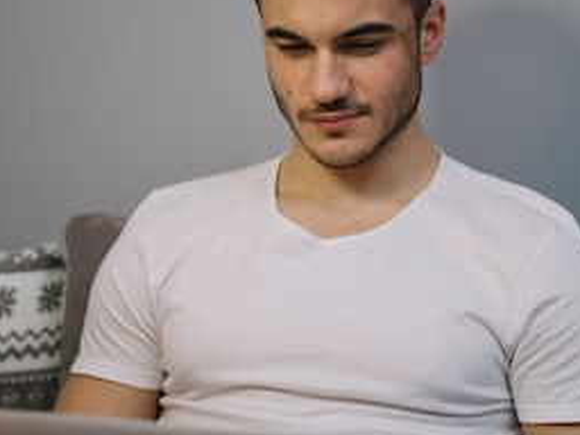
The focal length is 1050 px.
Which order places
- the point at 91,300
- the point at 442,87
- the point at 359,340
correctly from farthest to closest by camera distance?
the point at 442,87, the point at 91,300, the point at 359,340

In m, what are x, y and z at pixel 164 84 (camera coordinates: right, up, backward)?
(-0.22, 0.23, -1.87)

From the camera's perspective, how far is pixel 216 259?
1316 mm

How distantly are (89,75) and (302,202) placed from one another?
741mm

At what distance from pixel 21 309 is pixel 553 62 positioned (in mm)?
911

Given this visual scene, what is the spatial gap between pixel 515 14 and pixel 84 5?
0.78m

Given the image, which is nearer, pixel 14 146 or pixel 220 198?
pixel 220 198

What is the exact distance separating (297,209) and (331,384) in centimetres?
24

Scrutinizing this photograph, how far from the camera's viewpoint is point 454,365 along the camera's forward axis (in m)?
1.19

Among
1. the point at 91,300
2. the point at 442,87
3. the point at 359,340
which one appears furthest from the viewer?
the point at 442,87

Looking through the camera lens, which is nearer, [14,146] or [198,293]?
[198,293]

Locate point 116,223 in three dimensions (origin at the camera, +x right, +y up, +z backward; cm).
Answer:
(-26, -1, -158)

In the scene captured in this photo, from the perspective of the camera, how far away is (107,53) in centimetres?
191

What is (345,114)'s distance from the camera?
1.27 meters

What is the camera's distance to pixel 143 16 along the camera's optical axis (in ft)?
6.15

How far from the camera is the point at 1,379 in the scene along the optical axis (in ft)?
5.29

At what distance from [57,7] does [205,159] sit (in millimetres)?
398

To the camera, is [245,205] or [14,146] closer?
[245,205]

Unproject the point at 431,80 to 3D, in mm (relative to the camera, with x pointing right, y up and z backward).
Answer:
(233, 225, -1710)

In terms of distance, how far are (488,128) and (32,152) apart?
0.85 meters

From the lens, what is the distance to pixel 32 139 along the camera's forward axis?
1.98 metres

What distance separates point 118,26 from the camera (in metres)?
1.90

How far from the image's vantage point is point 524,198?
129 cm
